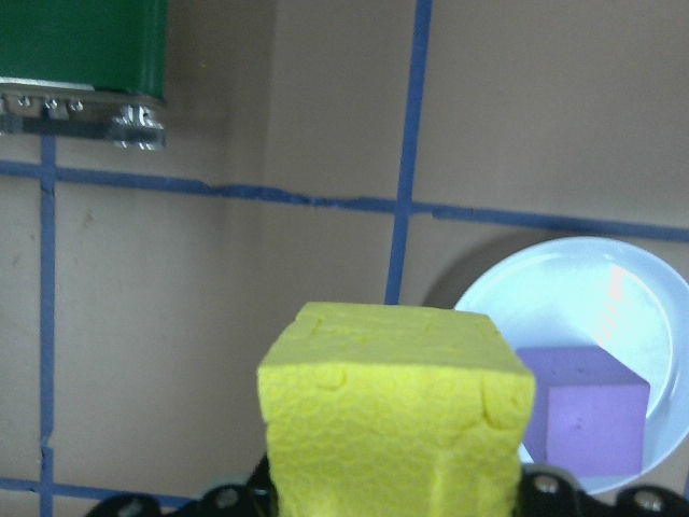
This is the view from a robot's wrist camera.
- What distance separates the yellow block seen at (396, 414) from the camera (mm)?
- The camera is separated from the yellow block seen at (396, 414) by 113 millimetres.
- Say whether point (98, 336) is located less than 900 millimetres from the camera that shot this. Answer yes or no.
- Yes.
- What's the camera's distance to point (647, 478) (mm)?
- Point (647, 478) sits 365 millimetres from the camera.
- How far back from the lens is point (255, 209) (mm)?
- Point (255, 209) lies at roughly 335 millimetres from the camera.
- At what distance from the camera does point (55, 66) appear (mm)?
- The estimated depth of point (55, 66) from the camera is 253 millimetres.
